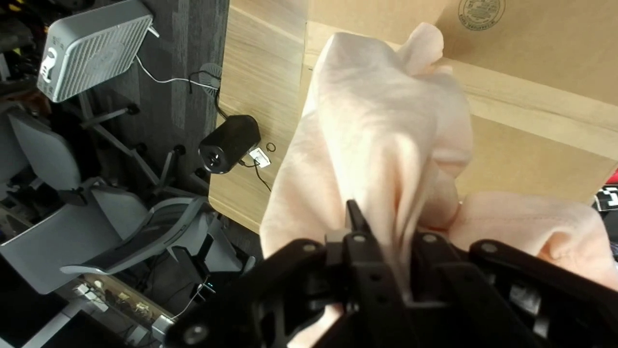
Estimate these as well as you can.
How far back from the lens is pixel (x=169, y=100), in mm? 2276
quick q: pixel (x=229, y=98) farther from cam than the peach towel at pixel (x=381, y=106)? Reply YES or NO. YES
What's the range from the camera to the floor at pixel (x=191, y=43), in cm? 192.9
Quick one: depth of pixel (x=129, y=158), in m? 2.812
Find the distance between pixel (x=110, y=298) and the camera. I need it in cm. 264.5
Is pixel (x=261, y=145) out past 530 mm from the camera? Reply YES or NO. YES
